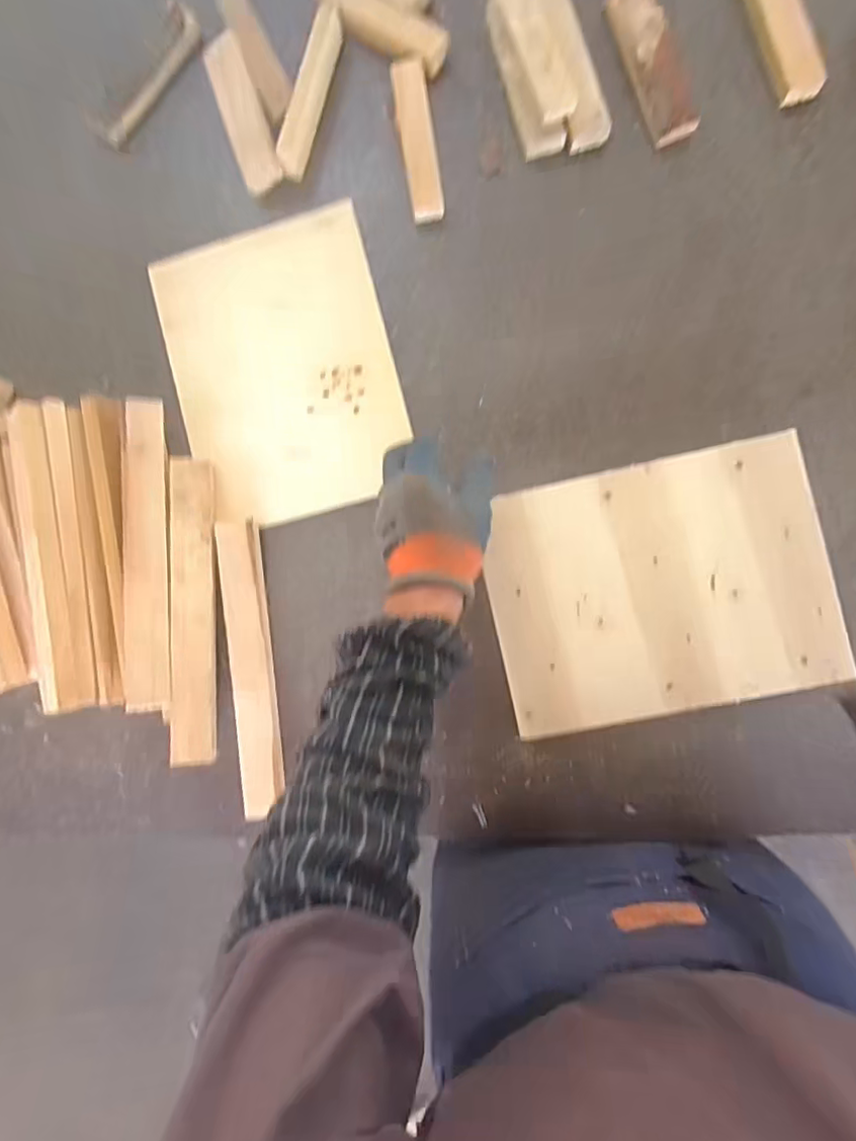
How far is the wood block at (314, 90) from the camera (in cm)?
59.1
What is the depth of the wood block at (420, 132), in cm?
58.4
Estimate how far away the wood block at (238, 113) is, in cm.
60.2
